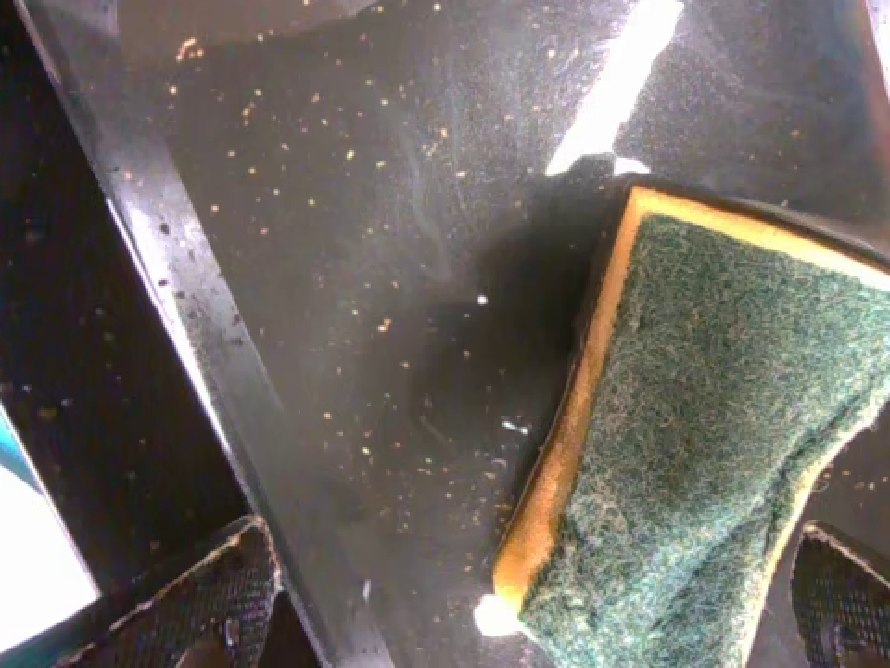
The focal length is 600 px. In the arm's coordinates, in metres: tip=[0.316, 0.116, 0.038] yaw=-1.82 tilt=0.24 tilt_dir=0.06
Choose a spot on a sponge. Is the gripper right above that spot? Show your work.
Sponge: at (731, 436)
Where the gripper would land: (542, 466)
Gap right in the image ≈ 0.035 m
Gap up in the image ≈ 0.014 m
Image right, in the arm's axes = (cos(yaw), sin(yaw)) = (cos(-1.82), sin(-1.82)) = (-0.247, -0.969)
Image up, in the arm's axes = (-sin(yaw), cos(yaw)) = (0.969, -0.247)
Move = gap right × image right + gap up × image up = 0.035 × (-0.247, -0.969) + 0.014 × (0.969, -0.247) = (0.005, -0.037) m
Goal = tip + move = (0.316, 0.116) + (0.005, -0.037) = (0.321, 0.079) m
Length of the move = √(0.005² + (-0.037)²) = 0.037 m
Lined up (within 0.02 m)? 0.037 ≥ 0.02, so no
